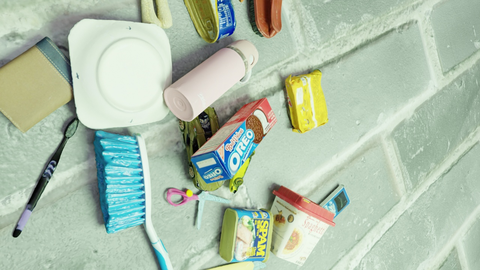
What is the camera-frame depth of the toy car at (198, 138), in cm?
61.6
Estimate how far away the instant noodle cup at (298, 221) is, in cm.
70.0
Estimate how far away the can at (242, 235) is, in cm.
66.5
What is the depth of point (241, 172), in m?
0.647
